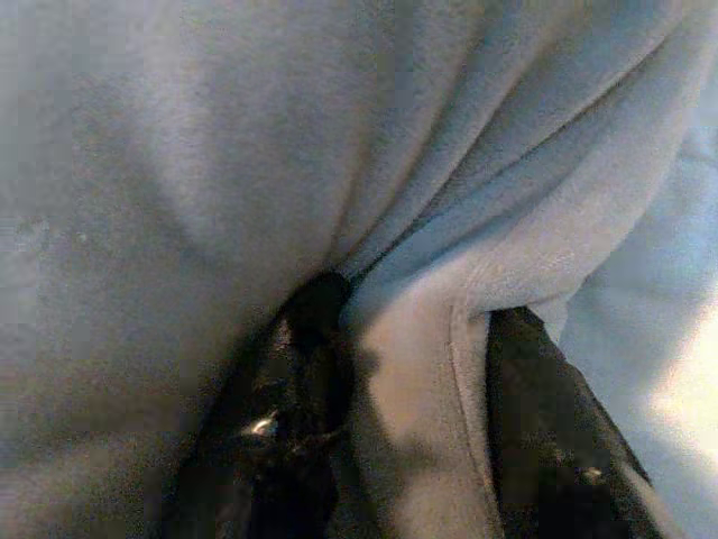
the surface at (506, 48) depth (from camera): 0.064 metres
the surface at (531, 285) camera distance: 0.078 metres
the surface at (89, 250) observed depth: 0.057 metres
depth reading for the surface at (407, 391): 0.074 metres
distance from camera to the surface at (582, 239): 0.080 metres
